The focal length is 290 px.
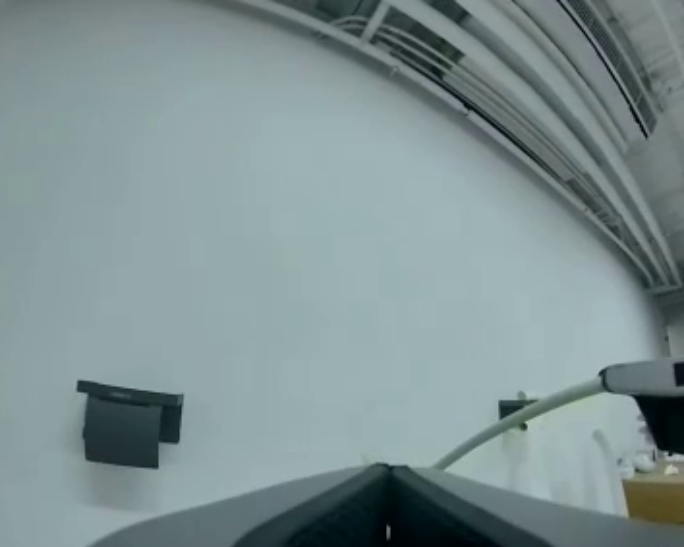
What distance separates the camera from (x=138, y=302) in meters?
0.552

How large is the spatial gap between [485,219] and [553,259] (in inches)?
24.59

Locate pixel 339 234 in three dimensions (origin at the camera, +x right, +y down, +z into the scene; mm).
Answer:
(-9, -108, 825)

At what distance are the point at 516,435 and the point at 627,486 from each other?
0.902m

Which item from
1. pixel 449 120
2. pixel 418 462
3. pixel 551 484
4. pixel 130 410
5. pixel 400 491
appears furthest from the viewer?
pixel 449 120

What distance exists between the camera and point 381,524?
8.0cm

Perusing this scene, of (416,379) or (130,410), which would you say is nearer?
(130,410)

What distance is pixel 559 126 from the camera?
135.5 cm

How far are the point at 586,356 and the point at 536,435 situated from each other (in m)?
0.911

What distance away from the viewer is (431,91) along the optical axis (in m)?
1.301

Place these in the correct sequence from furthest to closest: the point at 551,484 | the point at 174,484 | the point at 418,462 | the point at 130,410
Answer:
the point at 551,484 → the point at 418,462 → the point at 174,484 → the point at 130,410

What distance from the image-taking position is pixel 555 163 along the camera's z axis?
1.704 m

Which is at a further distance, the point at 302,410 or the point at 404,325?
the point at 404,325

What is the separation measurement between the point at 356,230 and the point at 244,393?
0.530m

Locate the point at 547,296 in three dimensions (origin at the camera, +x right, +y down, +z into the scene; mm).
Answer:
(1027, 85, 1249)

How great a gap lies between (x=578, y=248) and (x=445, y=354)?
168.6 cm

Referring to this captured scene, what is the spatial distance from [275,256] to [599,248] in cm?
275.2

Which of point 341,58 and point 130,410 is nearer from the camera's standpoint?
point 130,410

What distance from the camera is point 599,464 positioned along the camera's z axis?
689mm

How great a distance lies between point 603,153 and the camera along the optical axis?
4.712 feet

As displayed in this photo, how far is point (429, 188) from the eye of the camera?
3.590 ft

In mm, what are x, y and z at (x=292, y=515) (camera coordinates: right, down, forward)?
(-15, 63, 62)

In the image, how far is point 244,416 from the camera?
1.802ft
